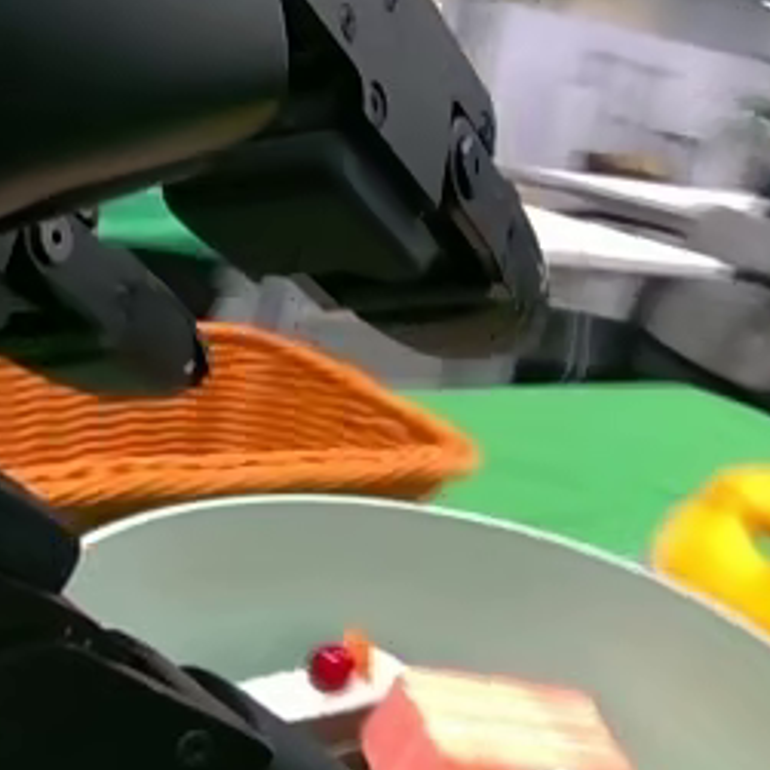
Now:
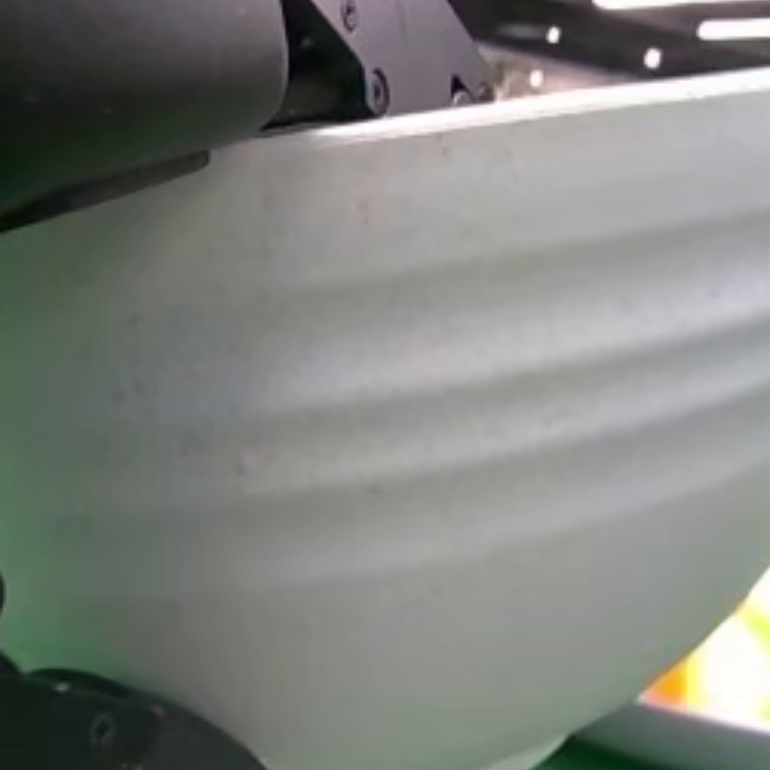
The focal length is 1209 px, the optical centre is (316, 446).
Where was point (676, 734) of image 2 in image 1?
out of view
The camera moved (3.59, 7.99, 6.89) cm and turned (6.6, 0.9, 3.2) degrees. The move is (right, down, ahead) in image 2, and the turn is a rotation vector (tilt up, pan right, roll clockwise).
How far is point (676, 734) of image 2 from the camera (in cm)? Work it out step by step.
Same point in image 1: out of view, so can't triangulate
Depth by eye ≈ 29.2 cm
